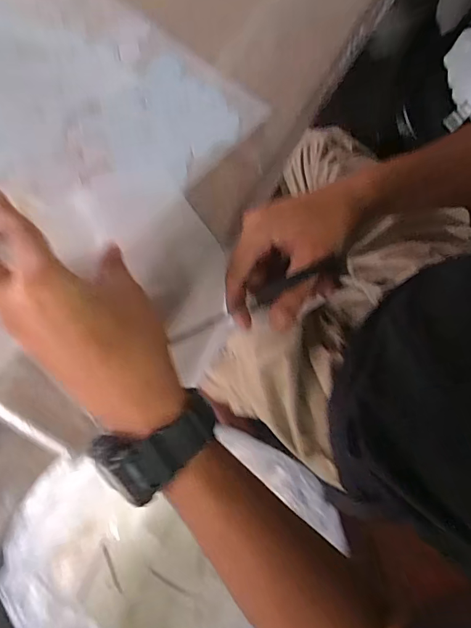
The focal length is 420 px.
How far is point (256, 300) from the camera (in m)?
0.29
